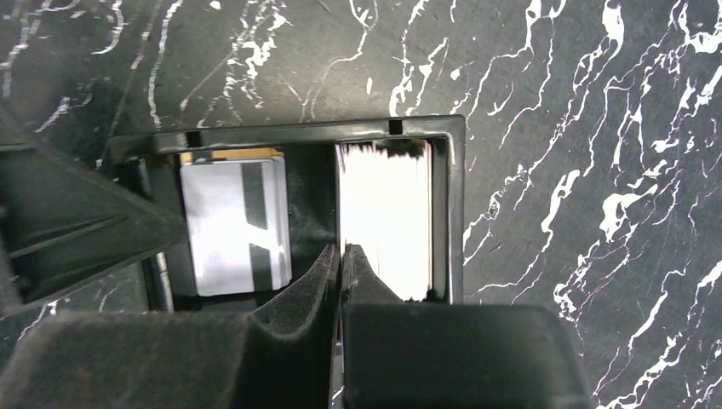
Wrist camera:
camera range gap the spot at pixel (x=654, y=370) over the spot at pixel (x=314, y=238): 9 centimeters
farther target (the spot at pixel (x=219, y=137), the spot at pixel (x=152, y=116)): The spot at pixel (x=152, y=116)
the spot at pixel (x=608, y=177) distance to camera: 29 centimeters
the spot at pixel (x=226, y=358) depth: 3 centimeters
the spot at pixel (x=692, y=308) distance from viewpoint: 33 centimeters
